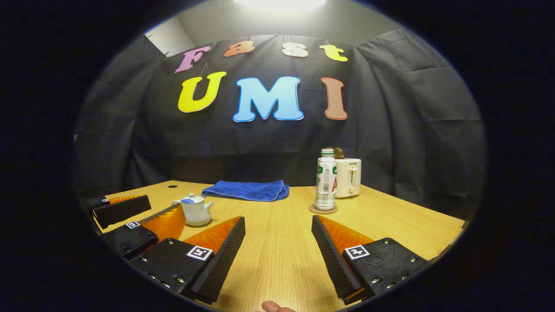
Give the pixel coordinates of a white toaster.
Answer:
(347,177)

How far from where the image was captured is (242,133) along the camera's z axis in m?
0.639

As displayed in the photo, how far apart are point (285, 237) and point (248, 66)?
92.2cm

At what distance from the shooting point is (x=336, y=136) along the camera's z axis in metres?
0.670

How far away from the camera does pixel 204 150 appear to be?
0.643 meters

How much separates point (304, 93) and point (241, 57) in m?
0.511

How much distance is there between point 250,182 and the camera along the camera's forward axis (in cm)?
67.2

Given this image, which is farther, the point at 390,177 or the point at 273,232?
the point at 390,177

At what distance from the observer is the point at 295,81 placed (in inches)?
25.14

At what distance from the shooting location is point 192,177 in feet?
2.181

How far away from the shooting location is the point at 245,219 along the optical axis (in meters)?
0.327

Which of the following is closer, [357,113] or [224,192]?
[224,192]

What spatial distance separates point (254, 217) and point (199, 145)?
1.733 ft

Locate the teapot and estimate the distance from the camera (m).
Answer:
(194, 210), 0.249 m

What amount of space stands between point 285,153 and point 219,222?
458mm

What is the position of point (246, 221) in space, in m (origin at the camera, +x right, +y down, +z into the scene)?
(-0.082, 0.183, 0.318)

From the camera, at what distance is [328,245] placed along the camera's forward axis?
83 millimetres

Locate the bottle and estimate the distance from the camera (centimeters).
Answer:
(325, 180), 36.8 centimeters

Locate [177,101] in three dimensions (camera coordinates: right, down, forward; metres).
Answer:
(-0.621, -0.401, 0.613)
